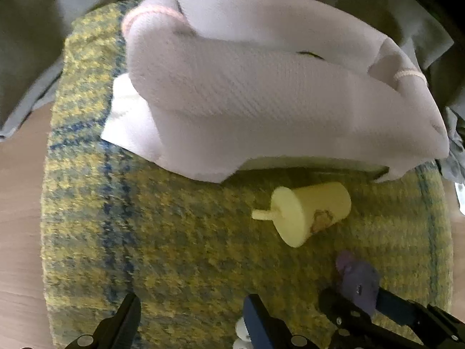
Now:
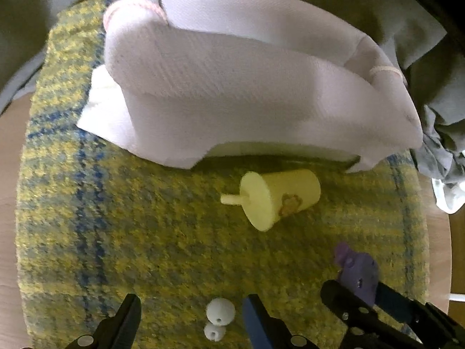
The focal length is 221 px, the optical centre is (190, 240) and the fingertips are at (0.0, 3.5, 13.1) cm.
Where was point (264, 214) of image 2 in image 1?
[296, 229]
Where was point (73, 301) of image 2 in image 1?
[101, 315]
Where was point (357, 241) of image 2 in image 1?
[384, 254]
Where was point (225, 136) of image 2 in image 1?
[255, 151]
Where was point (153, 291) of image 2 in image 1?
[183, 307]
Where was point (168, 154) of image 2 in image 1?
[198, 168]
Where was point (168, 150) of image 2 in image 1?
[197, 164]
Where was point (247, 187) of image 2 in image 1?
[278, 202]
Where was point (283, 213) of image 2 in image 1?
[314, 229]
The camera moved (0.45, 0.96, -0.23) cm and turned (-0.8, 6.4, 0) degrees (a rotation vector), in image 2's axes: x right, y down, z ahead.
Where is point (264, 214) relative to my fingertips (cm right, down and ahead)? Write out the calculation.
Match in image 1: (296, 229)
Lens distortion: too large to triangulate
Depth by eye ≈ 14.5 cm
Right of the camera ≈ 5.1 cm
Down from the camera ≈ -1.8 cm
From the fingertips = (right, down, depth) - fingertips = (5.1, -1.8, 14.5) - (0.0, 3.5, 13.1) = (5.1, -5.3, 1.4) cm
Between the fingers? no
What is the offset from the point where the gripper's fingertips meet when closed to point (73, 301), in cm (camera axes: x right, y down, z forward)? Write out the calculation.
Match in image 1: (101, 315)
Lens distortion: significant, but it mostly cancels in the depth
With the camera's turn undone = (101, 315) rotated by (0.8, -6.4, 0) degrees = (71, 315)
Disparity in y = 315 - 301 = 14 px
Pixels from centre = 315 - 240 = 75 px
Depth = (focal length × move down - pixels from centre × move ahead) / disparity = (221 × 0.96 - 75 × (-0.23)) / 14 = (212.16 - (-17.25)) / 14 = 229.41 / 14 = 16.4 cm
Right of the camera ≈ -10.0 cm
Down from the camera ≈ 5.1 cm
From the fingertips = (right, down, depth) - fingertips = (-10.0, 5.1, 16.4) - (0.0, 3.5, 13.1) = (-10.0, 1.6, 3.3) cm
Between the fingers? no
